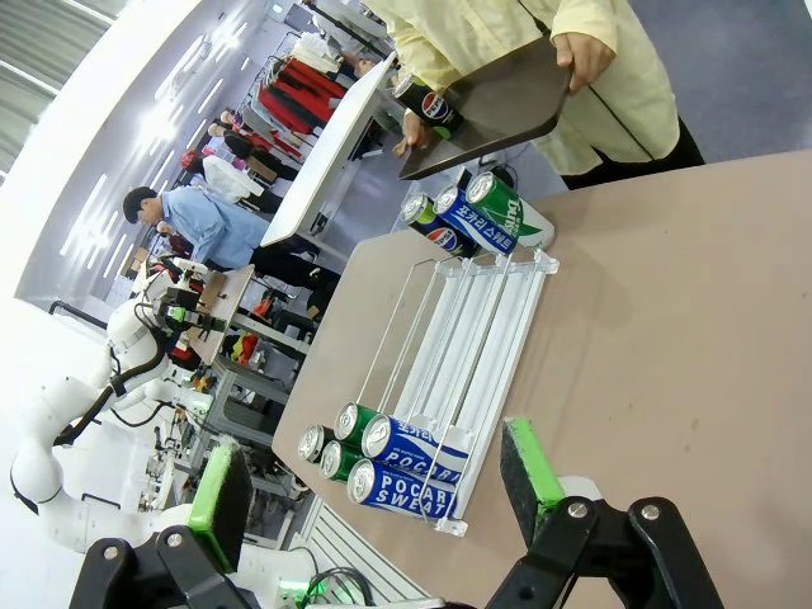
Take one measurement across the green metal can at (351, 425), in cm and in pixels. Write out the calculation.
Physical span ≈ 4.8 cm
Edges: (344, 440), (361, 406)
Apparent span = √((361 - 344)² + (440 - 406)²) = 38 px
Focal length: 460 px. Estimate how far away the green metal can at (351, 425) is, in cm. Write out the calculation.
Distance = focal length × physical span / apparent span = 460 × 4.8 / 38 = 58.1 cm
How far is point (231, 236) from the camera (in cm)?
254.5
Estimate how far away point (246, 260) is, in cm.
262.1
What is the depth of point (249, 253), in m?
2.607
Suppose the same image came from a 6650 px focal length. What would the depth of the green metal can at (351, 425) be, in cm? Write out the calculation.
Distance = focal length × physical span / apparent span = 6650 × 4.8 / 38 = 840.0 cm
